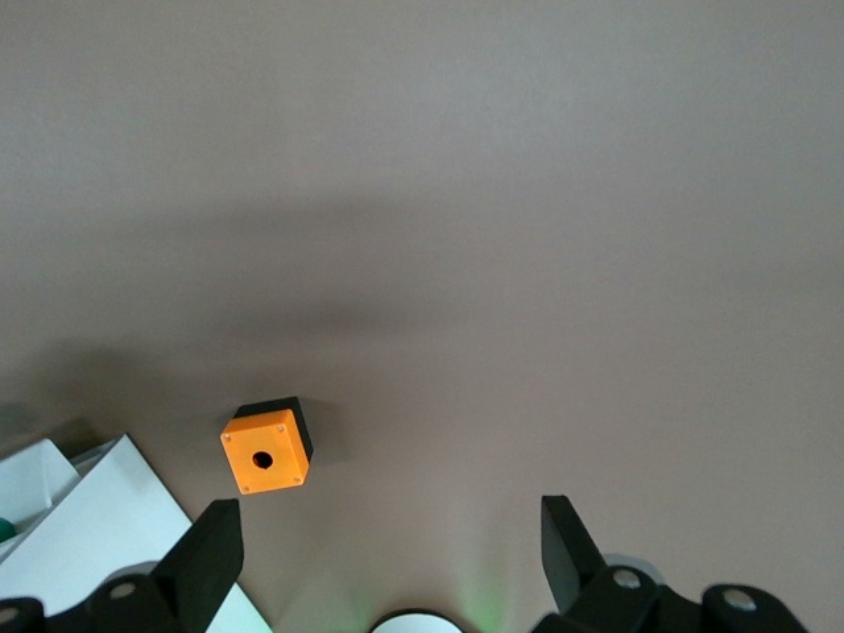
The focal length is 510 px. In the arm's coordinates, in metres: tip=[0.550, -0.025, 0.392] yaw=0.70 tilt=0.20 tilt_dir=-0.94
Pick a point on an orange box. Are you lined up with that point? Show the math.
Orange box: at (268, 447)
Going straight down, the gripper lands at: (415, 260)
Gap right in the picture ≈ -0.157 m
Gap up in the picture ≈ -0.185 m
Picture right, in the arm's axes = (cos(yaw), sin(yaw)) = (cos(0.70), sin(0.70)) = (0.765, 0.644)
Picture up, in the arm's axes = (-sin(yaw), cos(yaw)) = (-0.644, 0.765)
Move = gap right × picture right + gap up × picture up = -0.157 × (0.765, 0.644) + (-0.185) × (-0.644, 0.765) = (-0.001, -0.243) m
Goal = tip + move = (0.550, -0.025) + (-0.001, -0.243) = (0.549, -0.268) m
Distance to move = √((-0.001)² + (-0.243)²) = 0.243 m
Lined up (within 0.02 m)? 0.243 ≥ 0.02, so no
